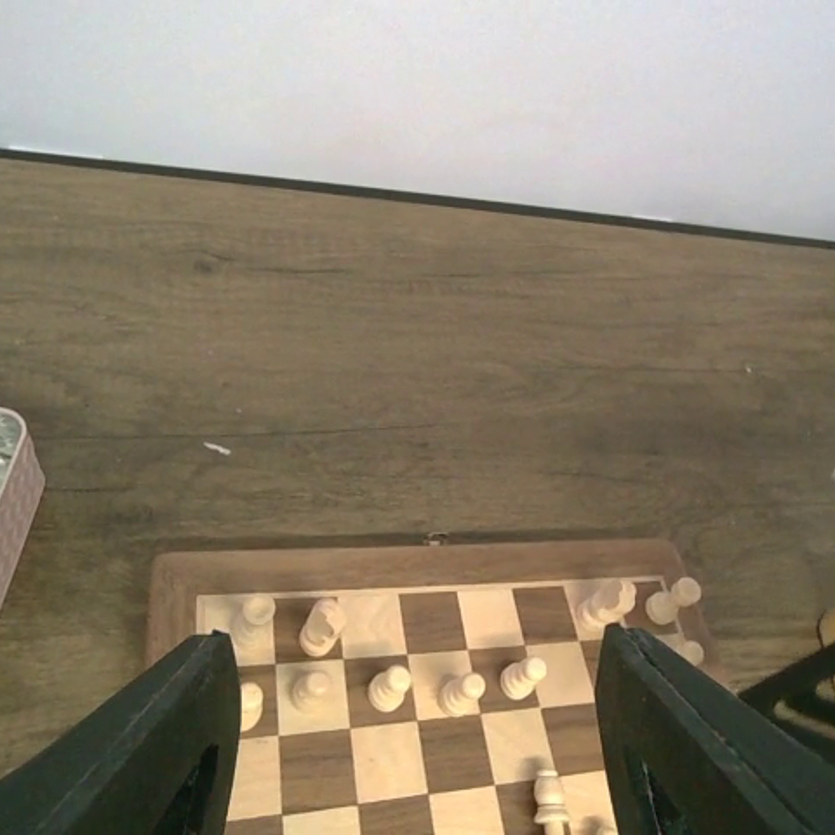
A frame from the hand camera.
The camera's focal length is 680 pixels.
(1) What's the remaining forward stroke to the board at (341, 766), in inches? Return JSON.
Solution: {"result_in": 4.9}
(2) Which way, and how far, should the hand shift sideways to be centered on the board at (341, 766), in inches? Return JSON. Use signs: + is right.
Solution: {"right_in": -1.3}
